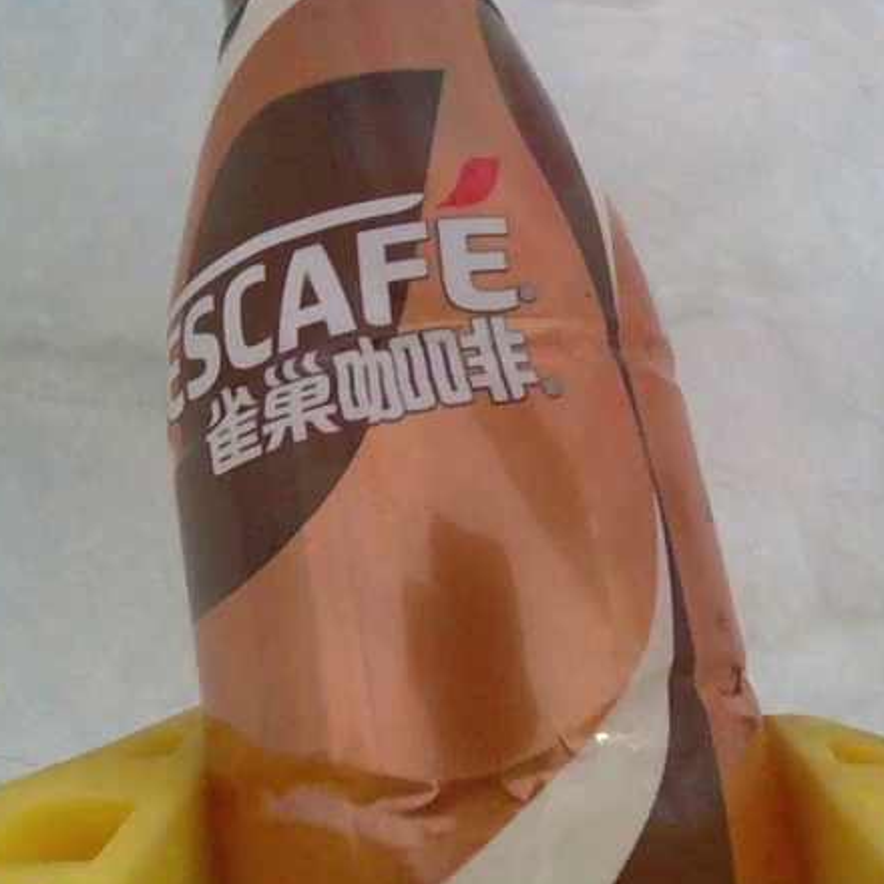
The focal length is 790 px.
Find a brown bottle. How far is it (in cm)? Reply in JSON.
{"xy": [483, 708], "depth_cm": 6.0}
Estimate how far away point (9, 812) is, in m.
0.068
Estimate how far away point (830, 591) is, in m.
0.265
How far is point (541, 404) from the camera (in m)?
0.069
